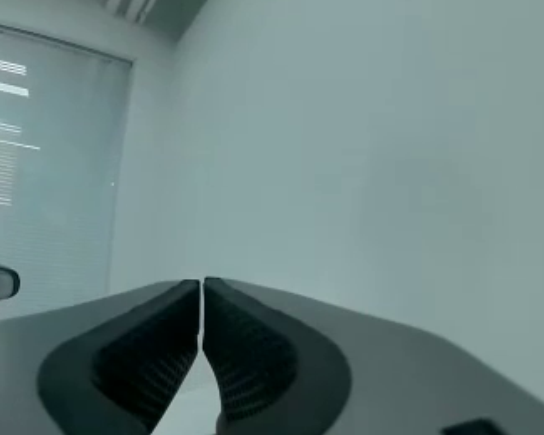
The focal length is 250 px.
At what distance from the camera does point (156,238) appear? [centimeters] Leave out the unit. 135.6
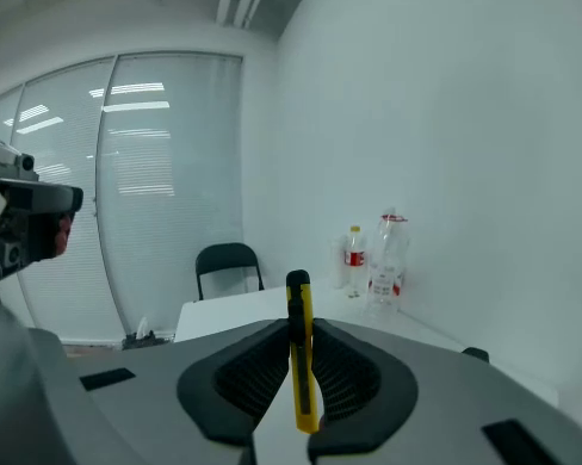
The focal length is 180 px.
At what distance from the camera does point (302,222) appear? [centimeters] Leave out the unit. 90.5
